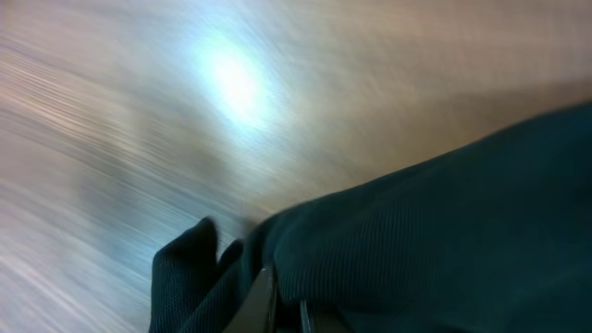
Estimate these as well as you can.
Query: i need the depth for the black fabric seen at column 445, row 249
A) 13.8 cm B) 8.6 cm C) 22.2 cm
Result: A
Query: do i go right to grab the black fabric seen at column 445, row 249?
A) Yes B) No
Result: A
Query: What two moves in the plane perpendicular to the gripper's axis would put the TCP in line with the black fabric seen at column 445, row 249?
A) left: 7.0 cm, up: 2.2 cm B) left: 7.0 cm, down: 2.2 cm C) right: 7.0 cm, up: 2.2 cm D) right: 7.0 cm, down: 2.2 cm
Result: D
